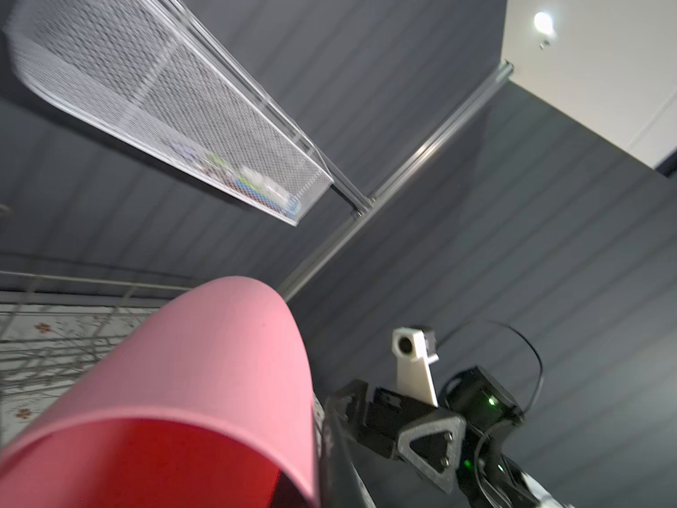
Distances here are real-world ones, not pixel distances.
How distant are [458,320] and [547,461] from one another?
1.040 feet

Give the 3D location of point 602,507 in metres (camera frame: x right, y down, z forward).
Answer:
(0.520, 0.472, 0.632)

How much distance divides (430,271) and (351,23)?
570 mm

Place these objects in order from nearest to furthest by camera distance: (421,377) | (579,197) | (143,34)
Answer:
(143,34) → (421,377) → (579,197)

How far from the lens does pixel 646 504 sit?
609 millimetres

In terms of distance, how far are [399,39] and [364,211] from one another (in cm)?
43.5

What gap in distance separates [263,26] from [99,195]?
329mm

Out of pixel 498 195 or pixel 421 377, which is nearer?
pixel 421 377

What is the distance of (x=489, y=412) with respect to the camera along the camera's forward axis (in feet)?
1.23

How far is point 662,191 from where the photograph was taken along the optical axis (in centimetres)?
67.1

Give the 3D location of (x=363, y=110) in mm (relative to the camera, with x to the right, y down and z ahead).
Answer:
(50, -279, 637)

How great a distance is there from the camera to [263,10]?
15.29 inches

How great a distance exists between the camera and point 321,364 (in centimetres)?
92.8

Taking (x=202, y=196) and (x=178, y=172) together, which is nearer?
(x=178, y=172)

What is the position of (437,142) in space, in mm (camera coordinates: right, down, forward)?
(272, -290, 867)

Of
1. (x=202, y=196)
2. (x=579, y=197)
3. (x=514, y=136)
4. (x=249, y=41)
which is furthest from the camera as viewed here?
(x=514, y=136)

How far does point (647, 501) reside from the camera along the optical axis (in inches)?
23.99

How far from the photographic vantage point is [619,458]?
63.3 cm

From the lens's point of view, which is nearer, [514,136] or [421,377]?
[421,377]

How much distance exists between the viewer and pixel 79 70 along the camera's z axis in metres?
0.22

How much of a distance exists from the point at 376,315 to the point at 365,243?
0.671ft

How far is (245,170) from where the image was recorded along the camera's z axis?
0.41 meters

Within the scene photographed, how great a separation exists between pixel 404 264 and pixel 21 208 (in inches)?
31.15
